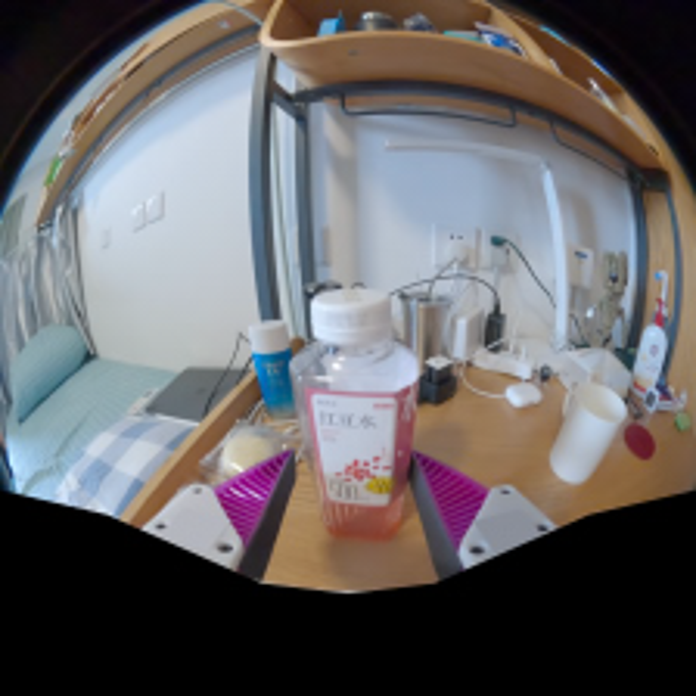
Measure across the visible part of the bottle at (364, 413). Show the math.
Physical size ≈ 5.9 cm
Edge pixels: (299, 413), (414, 413)
Size in pixels = 414 - 299 = 115 px
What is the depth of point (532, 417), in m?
0.30
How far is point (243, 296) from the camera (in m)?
0.60
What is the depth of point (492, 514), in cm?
7.6
